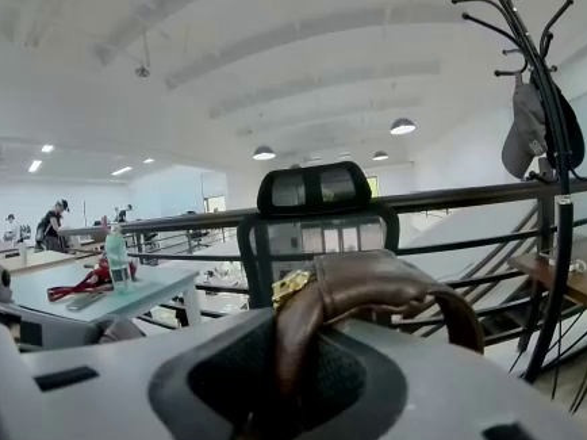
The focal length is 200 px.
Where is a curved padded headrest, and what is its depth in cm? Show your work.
Location: (336, 187)
Edges: (257, 197), (367, 183)
Size in the image = sqrt((367 - 257)^2 + (197 - 183)^2) = 111 px
True size: about 34.5 cm
Distance = focal length * true size / size in the image = 200 * 34.5 / 111 = 62.2 cm
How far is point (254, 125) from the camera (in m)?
5.091
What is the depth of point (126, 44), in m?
1.987
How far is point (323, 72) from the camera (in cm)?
350.2
